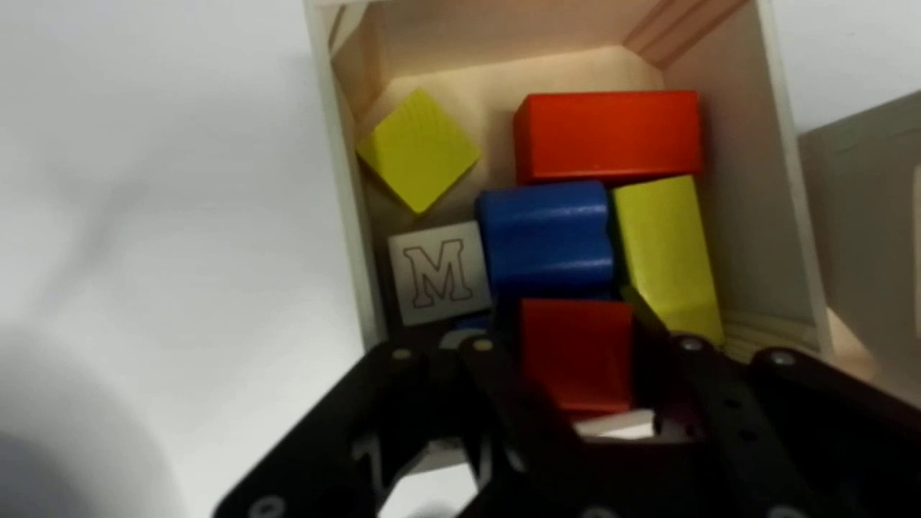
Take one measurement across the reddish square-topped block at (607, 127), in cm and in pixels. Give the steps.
Physical size ≈ 3.1 cm
Opposite edges: (607, 93), (609, 184)
Apparent size = sqrt((609 - 607)^2 + (184 - 93)^2) = 91 px
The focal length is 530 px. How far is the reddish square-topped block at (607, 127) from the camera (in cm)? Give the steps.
Distance = focal length * physical size / apparent size = 530 * 3.1 / 91 = 18.1 cm
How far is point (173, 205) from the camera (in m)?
0.196
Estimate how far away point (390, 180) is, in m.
0.180
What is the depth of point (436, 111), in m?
0.183
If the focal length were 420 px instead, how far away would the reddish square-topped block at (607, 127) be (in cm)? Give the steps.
Distance = focal length * physical size / apparent size = 420 * 3.1 / 91 = 14.3 cm
